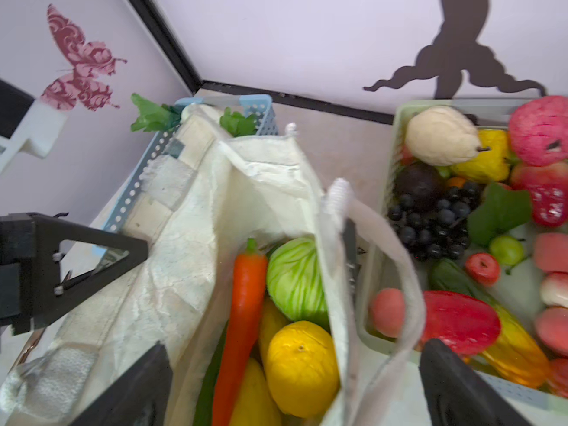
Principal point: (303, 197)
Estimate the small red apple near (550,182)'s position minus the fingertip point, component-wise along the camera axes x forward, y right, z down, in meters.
[0.222, 0.280, -0.058]

